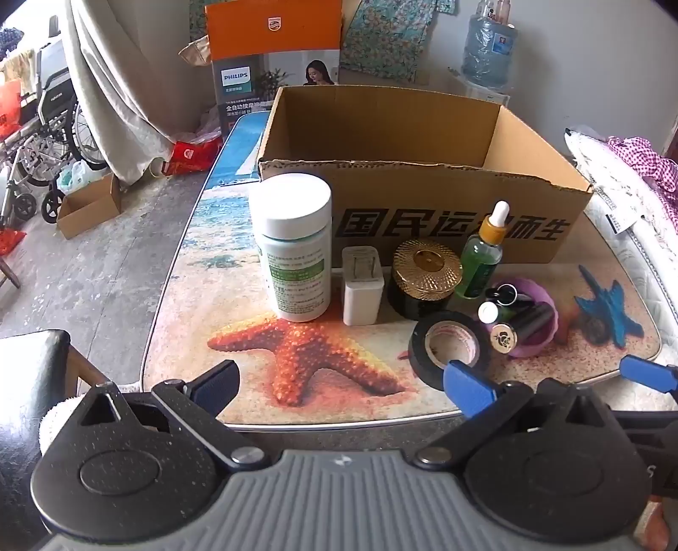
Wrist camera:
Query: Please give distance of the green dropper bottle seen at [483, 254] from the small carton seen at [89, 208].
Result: 1417 mm.
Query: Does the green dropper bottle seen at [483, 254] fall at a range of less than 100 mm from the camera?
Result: No.
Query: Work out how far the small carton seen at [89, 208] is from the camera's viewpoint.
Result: 985 mm.
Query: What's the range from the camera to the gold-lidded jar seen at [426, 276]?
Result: 241 mm.
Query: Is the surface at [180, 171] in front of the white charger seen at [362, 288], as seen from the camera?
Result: No.
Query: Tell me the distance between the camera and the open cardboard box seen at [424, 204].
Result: 245 mm.
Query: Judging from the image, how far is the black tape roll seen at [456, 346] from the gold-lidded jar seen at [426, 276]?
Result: 67 mm.
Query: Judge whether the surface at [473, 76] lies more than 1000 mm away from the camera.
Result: Yes.
